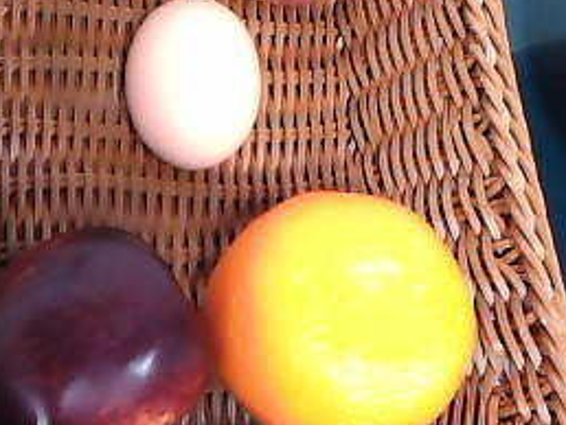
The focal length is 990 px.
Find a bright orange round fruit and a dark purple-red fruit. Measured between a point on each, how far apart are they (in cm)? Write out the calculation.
Bright orange round fruit: at (341, 314), depth ≈ 26.5 cm
Dark purple-red fruit: at (82, 340), depth ≈ 24.4 cm
Difference in the image plane ≈ 6.6 cm
Depth difference = 26.5 − 24.4 = 2.1 cm
Total distance = √(difference in the image plane² + depth difference²) = √(6.6² + 2.1²) = 6.9 cm
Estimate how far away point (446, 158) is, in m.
0.326
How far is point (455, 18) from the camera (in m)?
0.333
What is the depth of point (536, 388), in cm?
28.9
